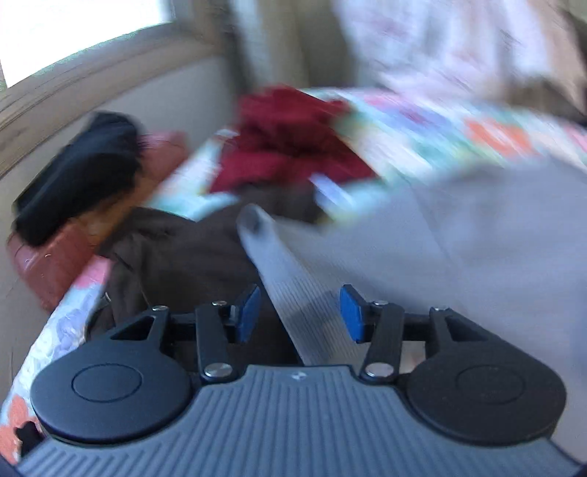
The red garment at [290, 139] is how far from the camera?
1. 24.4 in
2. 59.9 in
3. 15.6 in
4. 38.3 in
3
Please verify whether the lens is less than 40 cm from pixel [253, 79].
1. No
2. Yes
1
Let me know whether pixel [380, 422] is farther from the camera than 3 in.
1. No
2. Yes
1
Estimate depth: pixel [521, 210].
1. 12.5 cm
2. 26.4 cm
2
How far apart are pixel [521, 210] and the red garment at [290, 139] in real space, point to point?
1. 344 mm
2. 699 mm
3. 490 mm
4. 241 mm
1
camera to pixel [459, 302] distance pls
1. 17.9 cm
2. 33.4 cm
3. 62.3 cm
1
